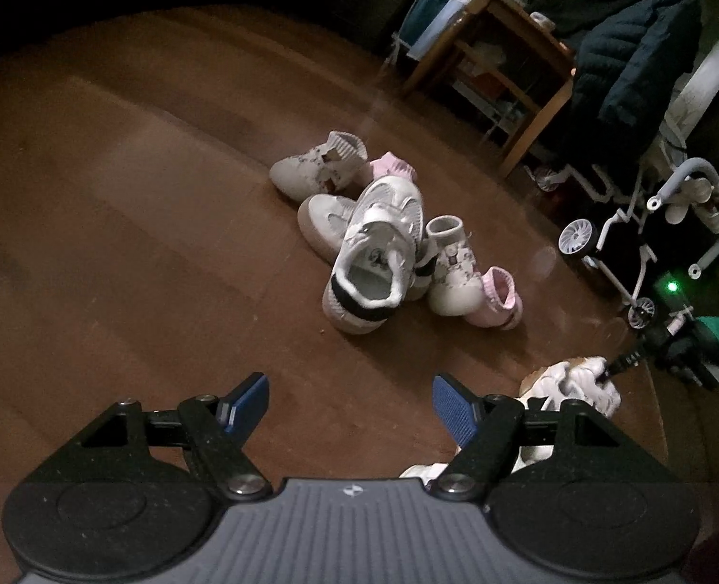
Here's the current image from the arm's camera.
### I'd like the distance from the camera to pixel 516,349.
468 millimetres

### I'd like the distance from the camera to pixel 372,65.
1019 millimetres

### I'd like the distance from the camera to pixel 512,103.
1161 millimetres

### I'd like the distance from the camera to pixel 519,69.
1045 millimetres

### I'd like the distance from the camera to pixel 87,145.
282 millimetres

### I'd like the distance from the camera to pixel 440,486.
61 millimetres

